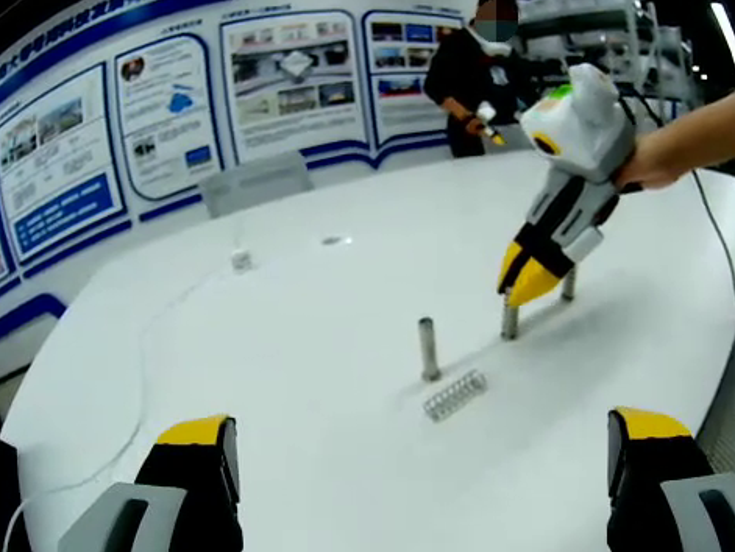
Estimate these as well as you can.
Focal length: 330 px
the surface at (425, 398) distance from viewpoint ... 25.0cm
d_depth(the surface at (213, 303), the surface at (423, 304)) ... 9.6cm
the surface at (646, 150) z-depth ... 17.2cm
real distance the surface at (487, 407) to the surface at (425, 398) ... 5.1cm
